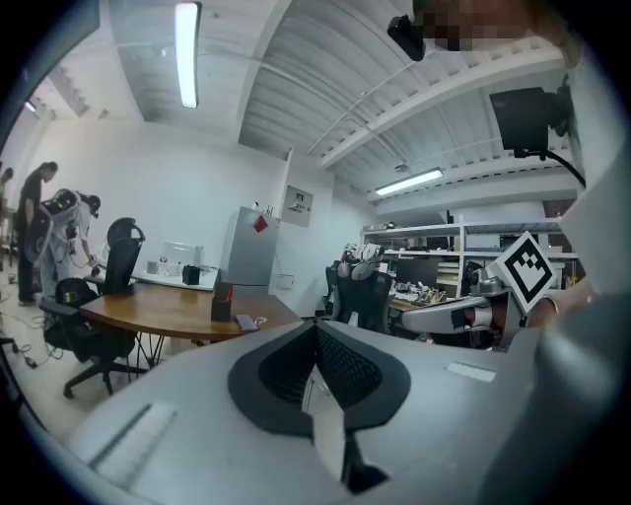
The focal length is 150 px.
<question>Along the viewing direction, how far away is the surface at (210, 307) (centimetres)?</question>
<answer>65</answer>
<question>How far into the scene is the surface at (320, 309), counting from the camera (centimetres)?</question>
<answer>260</answer>
<question>Given 450cm, is the surface at (311, 180) nearer the camera than that? (yes/no)</question>
<answer>yes</answer>
<question>Can you tell how far the surface at (431, 204) is from the camera (centimetres)?</question>
<answer>262</answer>
<question>How far does the camera sit from the surface at (353, 201) (centimetres)?</question>
<answer>326</answer>
